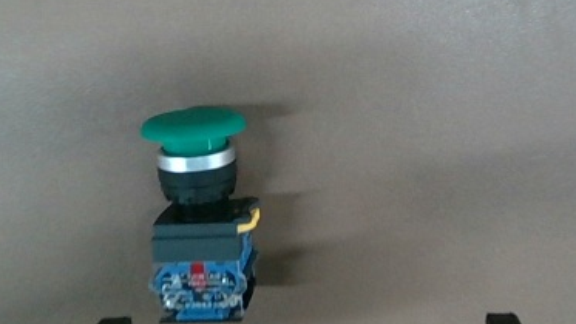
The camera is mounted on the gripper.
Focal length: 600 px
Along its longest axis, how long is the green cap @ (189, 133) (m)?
0.034 metres
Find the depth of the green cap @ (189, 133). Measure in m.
0.217 metres
